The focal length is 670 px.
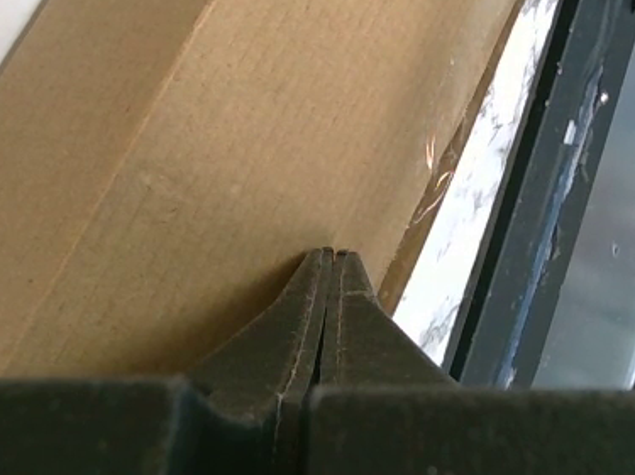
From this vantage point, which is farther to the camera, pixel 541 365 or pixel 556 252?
pixel 541 365

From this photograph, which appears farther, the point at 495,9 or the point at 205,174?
the point at 495,9

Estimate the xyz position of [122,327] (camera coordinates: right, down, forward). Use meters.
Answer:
(-0.031, 0.014, 0.108)

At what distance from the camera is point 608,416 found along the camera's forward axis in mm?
32

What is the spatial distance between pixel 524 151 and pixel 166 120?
297 mm

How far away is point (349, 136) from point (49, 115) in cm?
6.0

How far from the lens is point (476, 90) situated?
0.623ft

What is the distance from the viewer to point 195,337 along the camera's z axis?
0.400 ft

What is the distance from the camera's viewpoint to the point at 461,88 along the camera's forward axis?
18.0 cm

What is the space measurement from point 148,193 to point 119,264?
12 mm

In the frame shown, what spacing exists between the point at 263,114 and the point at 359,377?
0.188 feet

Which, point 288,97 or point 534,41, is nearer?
point 288,97

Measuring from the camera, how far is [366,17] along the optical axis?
136mm

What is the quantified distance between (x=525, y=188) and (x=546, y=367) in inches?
7.15

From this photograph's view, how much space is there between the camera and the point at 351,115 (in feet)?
0.46

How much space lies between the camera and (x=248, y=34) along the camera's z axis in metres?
0.11

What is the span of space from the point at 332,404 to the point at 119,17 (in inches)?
3.87

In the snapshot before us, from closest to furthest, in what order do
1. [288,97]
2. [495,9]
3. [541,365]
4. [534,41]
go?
[288,97] → [495,9] → [534,41] → [541,365]

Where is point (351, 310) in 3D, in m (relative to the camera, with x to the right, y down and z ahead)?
(0.005, 0.011, 0.107)

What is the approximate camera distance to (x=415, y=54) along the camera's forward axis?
0.15 metres

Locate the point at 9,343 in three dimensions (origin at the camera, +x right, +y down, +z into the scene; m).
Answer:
(-0.043, 0.015, 0.096)

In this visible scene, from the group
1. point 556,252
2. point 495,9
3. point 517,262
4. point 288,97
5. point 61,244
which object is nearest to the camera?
point 61,244

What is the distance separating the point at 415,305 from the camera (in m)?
0.31
